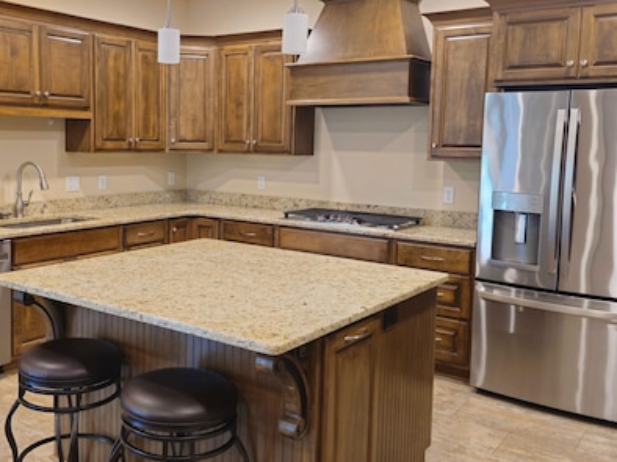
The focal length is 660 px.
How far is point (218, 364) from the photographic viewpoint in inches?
95.8

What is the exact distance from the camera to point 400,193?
5.03m

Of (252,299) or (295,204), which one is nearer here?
(252,299)

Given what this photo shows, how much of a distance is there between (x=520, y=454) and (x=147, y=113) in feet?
12.0

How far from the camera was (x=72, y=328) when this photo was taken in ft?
9.35

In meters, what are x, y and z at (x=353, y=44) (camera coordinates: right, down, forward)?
(0.30, -1.30, 4.61)

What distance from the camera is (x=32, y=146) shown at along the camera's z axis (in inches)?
184

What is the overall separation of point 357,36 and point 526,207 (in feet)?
5.47

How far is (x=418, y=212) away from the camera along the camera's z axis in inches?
195

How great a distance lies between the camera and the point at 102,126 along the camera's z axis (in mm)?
4908

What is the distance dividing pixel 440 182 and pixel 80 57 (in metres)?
2.77

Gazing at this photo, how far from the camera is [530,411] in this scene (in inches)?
158

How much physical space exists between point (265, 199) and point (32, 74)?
7.37 ft

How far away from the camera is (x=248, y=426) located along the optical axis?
2.39 meters

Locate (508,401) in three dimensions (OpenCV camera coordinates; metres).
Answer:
(1.17, 1.01, 4.11)

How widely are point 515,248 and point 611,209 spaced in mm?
544

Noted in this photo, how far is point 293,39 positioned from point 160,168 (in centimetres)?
353

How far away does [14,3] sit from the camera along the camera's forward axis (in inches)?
162

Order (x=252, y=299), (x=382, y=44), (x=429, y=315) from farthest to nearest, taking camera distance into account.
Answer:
(x=382, y=44) > (x=429, y=315) > (x=252, y=299)

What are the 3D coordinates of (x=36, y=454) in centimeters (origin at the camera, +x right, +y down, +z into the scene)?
(-130, 107, 304)

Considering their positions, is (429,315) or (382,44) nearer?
(429,315)

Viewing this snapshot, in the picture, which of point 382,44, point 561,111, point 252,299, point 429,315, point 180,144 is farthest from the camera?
point 180,144

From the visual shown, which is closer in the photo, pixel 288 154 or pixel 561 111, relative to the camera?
pixel 561 111
